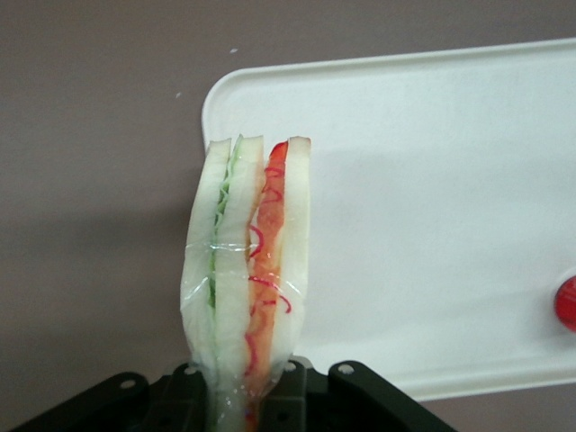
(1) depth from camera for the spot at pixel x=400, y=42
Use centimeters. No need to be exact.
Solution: 25
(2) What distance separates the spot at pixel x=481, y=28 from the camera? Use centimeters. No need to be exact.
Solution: 25
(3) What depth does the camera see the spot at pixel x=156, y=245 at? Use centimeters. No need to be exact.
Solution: 26
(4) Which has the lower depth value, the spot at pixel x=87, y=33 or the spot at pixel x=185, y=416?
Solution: spot at pixel x=185, y=416
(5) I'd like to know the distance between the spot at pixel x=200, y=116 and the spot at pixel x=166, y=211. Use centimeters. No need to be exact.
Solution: 7
